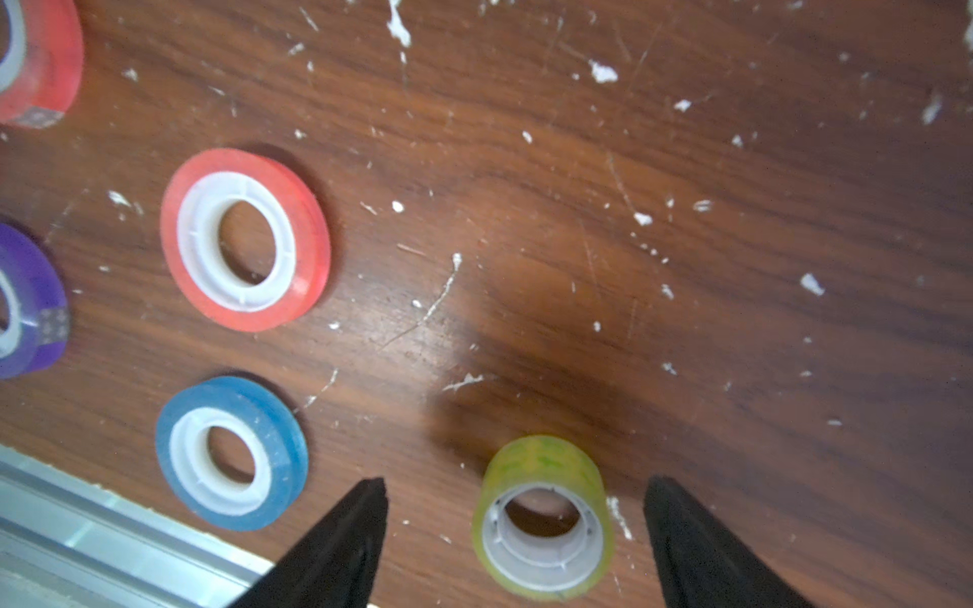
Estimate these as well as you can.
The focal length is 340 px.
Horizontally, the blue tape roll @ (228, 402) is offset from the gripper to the left.
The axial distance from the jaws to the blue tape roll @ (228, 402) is 31 mm.
